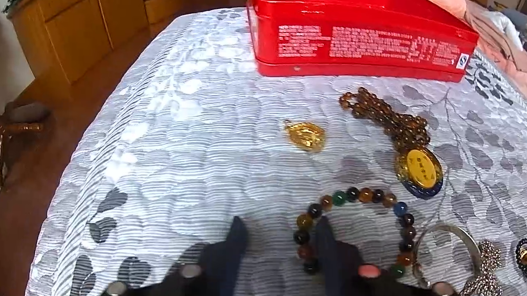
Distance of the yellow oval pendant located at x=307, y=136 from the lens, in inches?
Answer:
Somewhere near 6.3 inches.
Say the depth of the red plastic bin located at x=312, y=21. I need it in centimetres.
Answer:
17.2 centimetres from the camera.
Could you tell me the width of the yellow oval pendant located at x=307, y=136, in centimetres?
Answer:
My estimate is 2.4 centimetres.
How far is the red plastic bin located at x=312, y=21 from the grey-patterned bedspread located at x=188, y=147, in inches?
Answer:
approx 5.2 inches
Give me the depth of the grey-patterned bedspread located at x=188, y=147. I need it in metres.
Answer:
0.158 metres or so.
